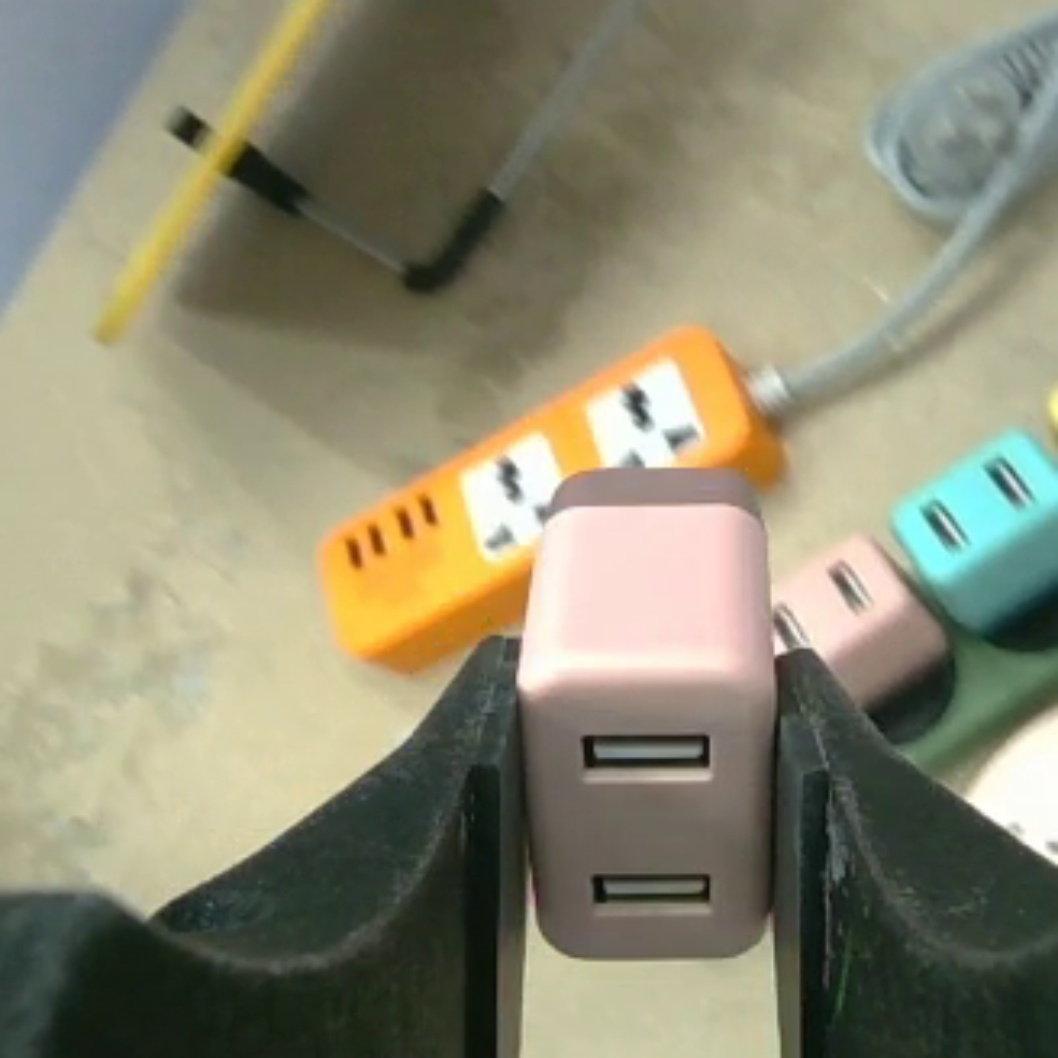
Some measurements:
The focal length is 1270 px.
- With the camera as the reference point, is the orange power strip seen at (427, 575) closer or farther than the pink adapter seen at (649, 640)?
- Farther.
- In this wrist-camera shot, is the orange power strip seen at (427, 575) to the right or the left of the pink adapter seen at (649, 640)?
- Left.
- From this view, does the pink adapter seen at (649, 640) appear wider than 5 cm?
- No.
